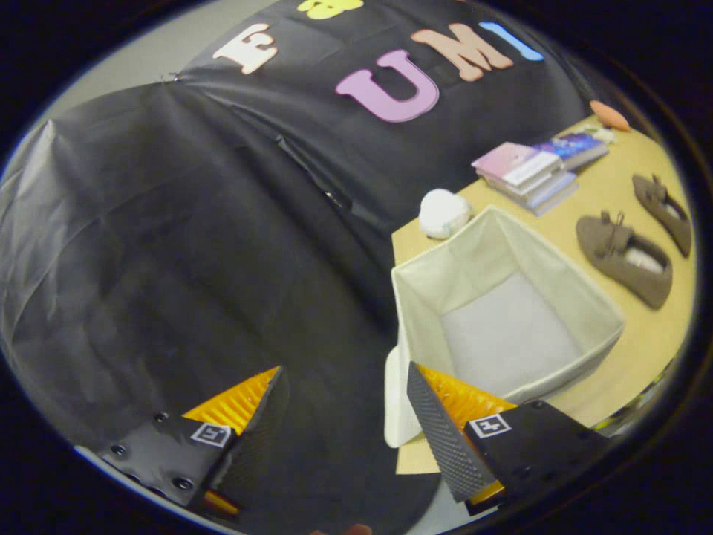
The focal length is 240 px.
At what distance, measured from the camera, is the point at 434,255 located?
1.180 feet

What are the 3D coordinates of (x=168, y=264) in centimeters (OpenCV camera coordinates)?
(-35.8, -1.2, 36.5)

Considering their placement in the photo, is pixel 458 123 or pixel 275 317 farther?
pixel 458 123

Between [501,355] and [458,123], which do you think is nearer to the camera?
[501,355]

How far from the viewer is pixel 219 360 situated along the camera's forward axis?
0.34 meters

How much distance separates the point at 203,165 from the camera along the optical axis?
51.5 centimetres

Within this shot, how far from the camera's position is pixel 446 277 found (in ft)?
1.26

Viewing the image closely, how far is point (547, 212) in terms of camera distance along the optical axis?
0.40m

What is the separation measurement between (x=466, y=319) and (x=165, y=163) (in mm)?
823

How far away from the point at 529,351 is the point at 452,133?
81.1cm

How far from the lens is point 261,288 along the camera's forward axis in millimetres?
475

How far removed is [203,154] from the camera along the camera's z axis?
52.6 cm

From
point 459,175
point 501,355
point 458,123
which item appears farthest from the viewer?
point 459,175

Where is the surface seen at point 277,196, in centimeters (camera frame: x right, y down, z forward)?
(-22.6, -23.7, 65.2)

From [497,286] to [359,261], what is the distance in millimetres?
523

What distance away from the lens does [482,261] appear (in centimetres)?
36.1

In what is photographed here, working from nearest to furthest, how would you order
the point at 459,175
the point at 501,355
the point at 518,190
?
the point at 501,355
the point at 518,190
the point at 459,175

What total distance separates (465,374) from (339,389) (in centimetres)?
27.3

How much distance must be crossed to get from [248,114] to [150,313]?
848 millimetres

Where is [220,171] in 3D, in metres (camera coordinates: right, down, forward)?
(-0.361, -0.301, 0.533)

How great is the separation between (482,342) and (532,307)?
105mm

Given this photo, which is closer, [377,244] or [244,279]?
[244,279]

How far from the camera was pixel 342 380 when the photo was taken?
47.7cm
